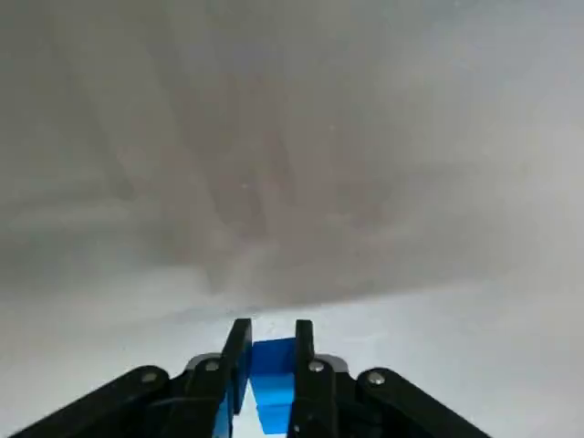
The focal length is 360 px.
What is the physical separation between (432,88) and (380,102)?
22 millimetres

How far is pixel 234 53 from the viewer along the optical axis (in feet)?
0.456

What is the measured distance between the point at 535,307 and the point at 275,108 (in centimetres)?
17.9

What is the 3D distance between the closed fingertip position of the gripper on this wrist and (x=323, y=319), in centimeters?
5.0

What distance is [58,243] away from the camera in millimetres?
175

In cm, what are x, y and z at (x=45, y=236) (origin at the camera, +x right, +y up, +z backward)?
(-12.3, -0.6, -17.4)

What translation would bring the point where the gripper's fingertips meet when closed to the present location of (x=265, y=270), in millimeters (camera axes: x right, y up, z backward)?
(-7, 27, -28)

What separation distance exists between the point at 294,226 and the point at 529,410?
211mm

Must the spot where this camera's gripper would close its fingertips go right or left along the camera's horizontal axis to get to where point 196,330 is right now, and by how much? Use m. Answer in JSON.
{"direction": "left", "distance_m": 0.047}

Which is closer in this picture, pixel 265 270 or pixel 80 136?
pixel 80 136

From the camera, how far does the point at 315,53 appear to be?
0.140 meters

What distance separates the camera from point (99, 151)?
6.12 inches

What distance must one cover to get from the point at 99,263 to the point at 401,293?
160mm

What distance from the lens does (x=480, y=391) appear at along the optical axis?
0.228 metres

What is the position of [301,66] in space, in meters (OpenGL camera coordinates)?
(0.003, 0.063, -0.141)

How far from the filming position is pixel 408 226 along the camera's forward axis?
174 mm

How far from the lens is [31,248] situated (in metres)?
0.176

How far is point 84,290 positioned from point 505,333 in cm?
23.9

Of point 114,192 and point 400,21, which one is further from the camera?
point 114,192

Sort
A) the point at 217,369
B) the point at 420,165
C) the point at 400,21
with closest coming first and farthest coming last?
1. the point at 217,369
2. the point at 400,21
3. the point at 420,165

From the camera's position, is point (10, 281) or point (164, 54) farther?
point (10, 281)

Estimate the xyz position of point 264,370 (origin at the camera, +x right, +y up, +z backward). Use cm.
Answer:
(-1.2, -5.9, -14.1)

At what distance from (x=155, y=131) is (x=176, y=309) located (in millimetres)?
97

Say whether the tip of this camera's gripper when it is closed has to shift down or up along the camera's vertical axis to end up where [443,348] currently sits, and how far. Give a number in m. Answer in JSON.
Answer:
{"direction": "down", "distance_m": 0.024}

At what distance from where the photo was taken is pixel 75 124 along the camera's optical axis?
0.150 meters

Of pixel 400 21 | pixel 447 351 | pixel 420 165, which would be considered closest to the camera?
pixel 400 21

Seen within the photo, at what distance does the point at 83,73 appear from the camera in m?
0.141
